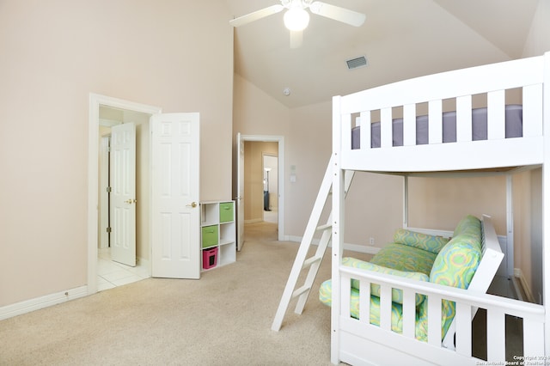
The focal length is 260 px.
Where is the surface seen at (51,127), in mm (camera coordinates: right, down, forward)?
(-2068, -512, 2416)

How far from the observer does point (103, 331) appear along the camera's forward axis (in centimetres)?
198

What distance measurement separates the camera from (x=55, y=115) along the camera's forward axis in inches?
95.9

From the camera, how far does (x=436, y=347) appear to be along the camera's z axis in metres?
1.33

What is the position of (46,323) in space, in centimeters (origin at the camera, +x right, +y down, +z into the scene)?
(-183, 113, 210)

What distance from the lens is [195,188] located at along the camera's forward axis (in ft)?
10.4

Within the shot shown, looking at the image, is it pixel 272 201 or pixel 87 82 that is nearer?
pixel 87 82

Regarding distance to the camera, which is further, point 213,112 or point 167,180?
point 213,112

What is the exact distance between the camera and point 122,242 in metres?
3.73

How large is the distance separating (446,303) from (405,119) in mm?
988

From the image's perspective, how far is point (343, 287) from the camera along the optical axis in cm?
161

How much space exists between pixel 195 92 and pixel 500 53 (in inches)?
148

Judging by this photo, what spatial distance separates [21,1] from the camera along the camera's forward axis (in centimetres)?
225

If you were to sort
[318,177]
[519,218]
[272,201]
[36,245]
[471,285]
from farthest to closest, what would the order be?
[272,201]
[318,177]
[519,218]
[36,245]
[471,285]

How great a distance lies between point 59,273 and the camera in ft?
8.11

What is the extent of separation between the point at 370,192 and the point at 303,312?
2.57 metres

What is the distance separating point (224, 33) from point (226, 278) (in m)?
3.53

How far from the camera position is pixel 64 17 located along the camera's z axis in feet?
8.13

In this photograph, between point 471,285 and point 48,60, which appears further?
point 48,60

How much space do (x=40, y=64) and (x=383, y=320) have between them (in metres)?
3.40

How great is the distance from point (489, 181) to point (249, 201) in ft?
17.6

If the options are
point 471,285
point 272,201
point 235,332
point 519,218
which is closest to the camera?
point 471,285

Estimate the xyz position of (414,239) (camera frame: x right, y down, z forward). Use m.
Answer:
(1.47, 0.59, 2.76)
